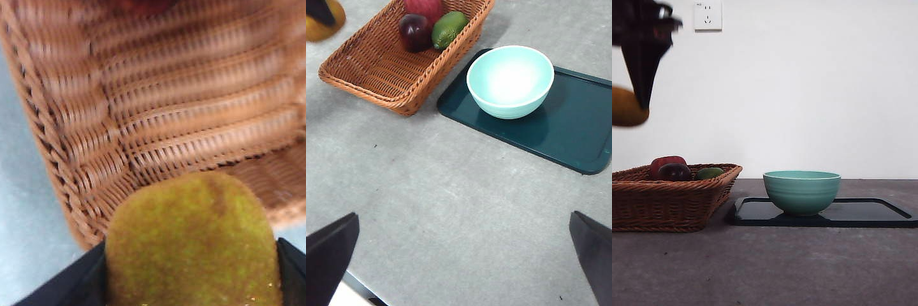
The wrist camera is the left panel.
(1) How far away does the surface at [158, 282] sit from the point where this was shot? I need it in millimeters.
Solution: Its depth is about 100 millimeters.
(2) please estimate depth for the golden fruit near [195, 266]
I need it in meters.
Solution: Roughly 0.100 meters.
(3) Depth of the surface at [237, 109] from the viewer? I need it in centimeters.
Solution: Its depth is about 25.4 centimeters.
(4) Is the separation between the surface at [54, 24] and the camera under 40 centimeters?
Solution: yes
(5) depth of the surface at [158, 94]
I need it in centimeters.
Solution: Looks like 25.9 centimeters.
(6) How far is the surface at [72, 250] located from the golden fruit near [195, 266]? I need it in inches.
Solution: Best guess: 8.1 inches.
